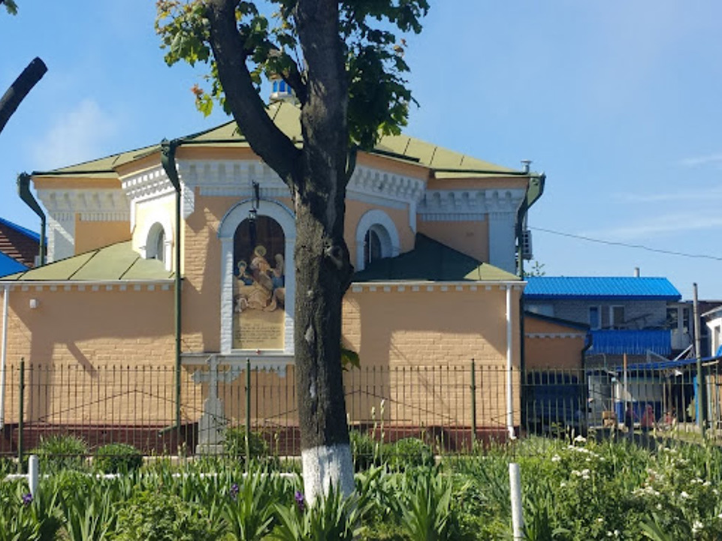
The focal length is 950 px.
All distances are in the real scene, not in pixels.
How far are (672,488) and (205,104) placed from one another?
6.10m

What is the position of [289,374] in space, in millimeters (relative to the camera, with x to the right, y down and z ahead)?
(-1405, 2057, 18794)

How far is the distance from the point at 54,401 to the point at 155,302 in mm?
2782

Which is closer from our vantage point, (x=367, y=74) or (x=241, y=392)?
(x=367, y=74)

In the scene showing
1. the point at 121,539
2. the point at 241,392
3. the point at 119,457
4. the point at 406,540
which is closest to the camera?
the point at 121,539

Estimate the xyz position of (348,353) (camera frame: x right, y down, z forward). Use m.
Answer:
(-0.25, 1.62, 18.49)

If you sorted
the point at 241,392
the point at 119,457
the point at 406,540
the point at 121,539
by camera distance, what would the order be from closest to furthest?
the point at 121,539
the point at 406,540
the point at 119,457
the point at 241,392

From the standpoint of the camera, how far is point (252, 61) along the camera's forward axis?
33.2ft

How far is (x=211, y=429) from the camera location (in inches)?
721

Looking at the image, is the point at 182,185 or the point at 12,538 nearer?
the point at 12,538

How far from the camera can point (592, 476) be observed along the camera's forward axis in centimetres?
766

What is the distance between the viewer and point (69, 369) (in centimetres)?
1906

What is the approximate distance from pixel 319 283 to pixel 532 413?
1277 centimetres

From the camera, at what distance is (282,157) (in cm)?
943

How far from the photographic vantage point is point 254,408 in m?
18.8

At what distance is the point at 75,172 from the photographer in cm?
2253

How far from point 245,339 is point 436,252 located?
4.61 metres

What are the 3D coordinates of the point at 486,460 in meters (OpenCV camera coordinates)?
(1.42, 2.15, 10.76)

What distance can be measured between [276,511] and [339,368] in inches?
57.7

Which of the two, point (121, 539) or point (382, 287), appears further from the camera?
point (382, 287)

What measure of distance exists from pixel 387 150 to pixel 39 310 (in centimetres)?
823

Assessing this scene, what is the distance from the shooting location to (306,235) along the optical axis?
9191mm

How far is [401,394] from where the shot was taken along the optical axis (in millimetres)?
18895
